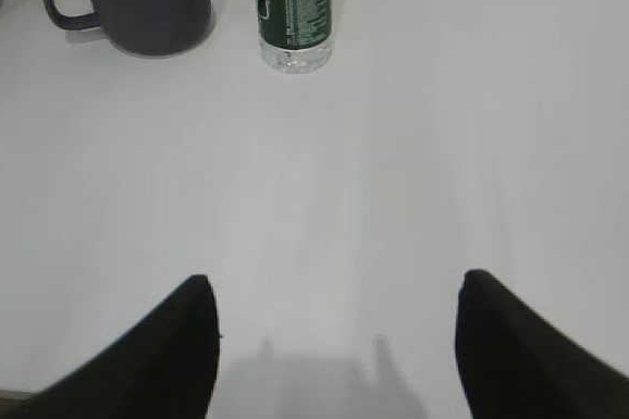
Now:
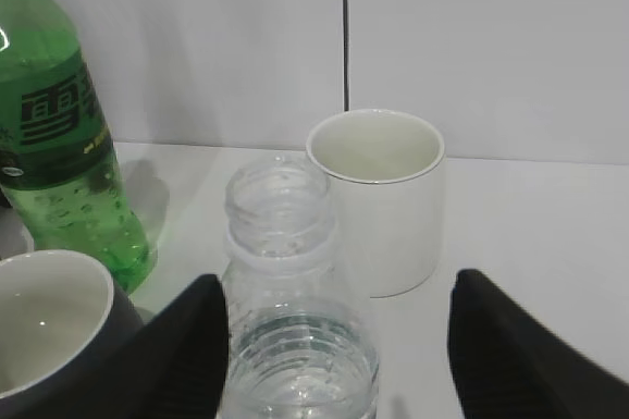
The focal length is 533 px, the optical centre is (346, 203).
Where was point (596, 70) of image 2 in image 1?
out of view
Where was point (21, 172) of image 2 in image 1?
out of view
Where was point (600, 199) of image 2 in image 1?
out of view
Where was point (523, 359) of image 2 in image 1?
on the gripper
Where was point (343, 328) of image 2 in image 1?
out of view
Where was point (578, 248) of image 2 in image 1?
out of view
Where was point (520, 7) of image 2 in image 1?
out of view
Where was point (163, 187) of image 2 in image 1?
out of view
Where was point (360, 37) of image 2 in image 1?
out of view
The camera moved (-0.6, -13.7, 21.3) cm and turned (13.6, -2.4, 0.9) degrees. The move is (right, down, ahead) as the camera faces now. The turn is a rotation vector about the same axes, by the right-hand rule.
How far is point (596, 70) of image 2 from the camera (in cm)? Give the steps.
In image 1: out of view, so can't triangulate
Estimated depth ≈ 39.0 cm
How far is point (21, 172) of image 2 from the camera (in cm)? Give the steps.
In image 1: out of view, so can't triangulate
Estimated depth ≈ 25.9 cm
